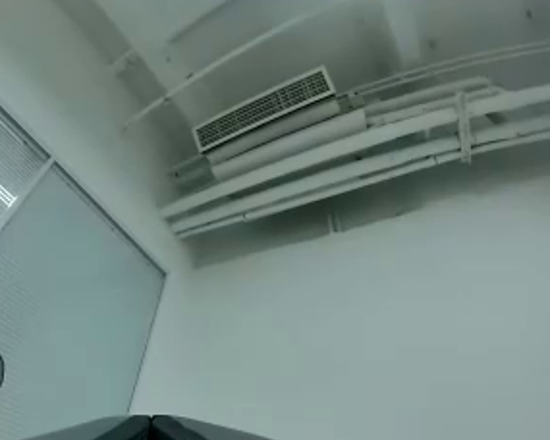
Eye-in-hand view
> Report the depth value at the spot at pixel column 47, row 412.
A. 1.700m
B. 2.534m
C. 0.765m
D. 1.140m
C. 0.765m
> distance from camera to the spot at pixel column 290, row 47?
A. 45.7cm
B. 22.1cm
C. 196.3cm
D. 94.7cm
C. 196.3cm
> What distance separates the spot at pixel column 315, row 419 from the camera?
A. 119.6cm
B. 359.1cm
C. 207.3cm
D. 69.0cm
A. 119.6cm
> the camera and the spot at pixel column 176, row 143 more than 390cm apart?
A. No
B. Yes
A. No
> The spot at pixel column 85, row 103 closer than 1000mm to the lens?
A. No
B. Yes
A. No
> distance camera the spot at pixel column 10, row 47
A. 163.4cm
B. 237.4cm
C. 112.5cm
C. 112.5cm
